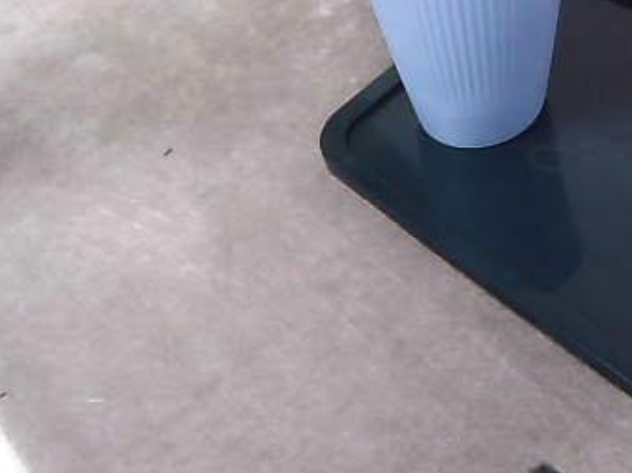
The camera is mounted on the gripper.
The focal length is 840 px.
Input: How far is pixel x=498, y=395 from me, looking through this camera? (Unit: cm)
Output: 31.8 cm
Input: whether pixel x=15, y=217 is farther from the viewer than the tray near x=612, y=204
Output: Yes
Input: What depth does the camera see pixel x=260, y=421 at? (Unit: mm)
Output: 336 mm
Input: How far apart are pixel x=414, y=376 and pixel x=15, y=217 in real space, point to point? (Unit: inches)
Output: 9.6 in
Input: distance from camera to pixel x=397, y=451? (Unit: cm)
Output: 31.4 cm
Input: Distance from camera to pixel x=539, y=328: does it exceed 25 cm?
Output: Yes
